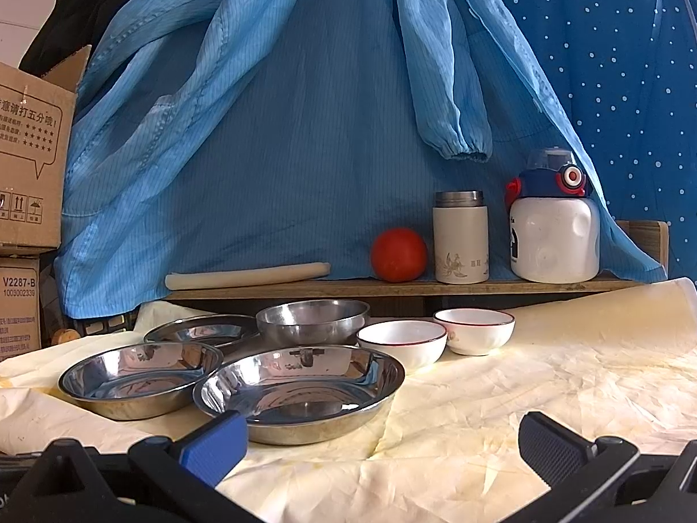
Q: Is it the white bottle or the shelf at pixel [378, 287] that's farther from the camera?
A: The shelf.
Q: How big is the white flask along its longest side?
A: 11.0 centimetres.
Q: Does the tomato have a width larger than 10 centimetres? True or false?
A: False.
Q: To grasp the white flask, what opening width is needed?
A: 6.7 centimetres.
Q: Tell me the distance from the viewpoint to the tomato.
A: 51.3 centimetres.
